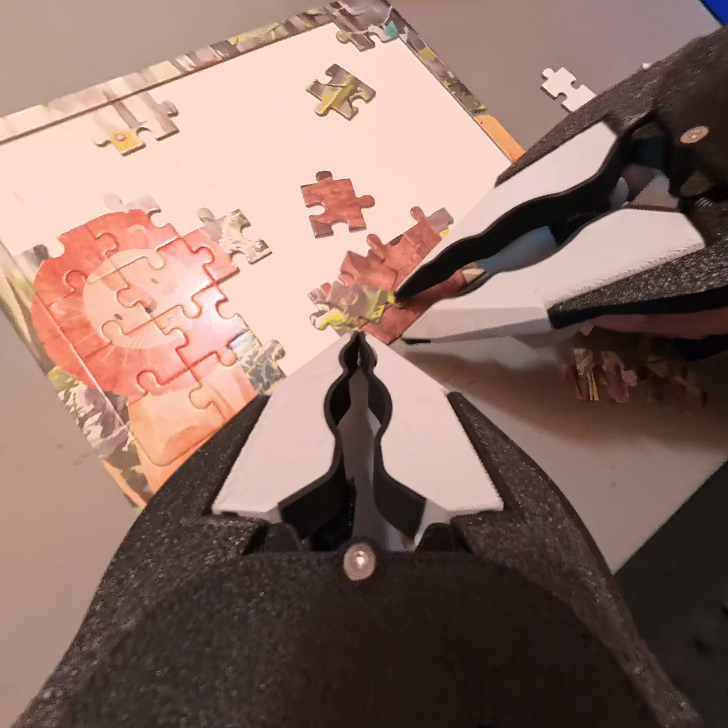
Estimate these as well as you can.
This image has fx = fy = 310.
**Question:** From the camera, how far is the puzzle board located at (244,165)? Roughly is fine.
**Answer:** 176mm

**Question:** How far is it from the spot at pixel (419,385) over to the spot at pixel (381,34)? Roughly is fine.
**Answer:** 266mm

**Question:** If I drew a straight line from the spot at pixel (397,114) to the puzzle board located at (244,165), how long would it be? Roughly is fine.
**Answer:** 107mm

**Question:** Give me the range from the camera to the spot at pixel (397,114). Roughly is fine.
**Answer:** 201mm

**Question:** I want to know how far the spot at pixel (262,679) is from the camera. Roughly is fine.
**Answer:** 40mm

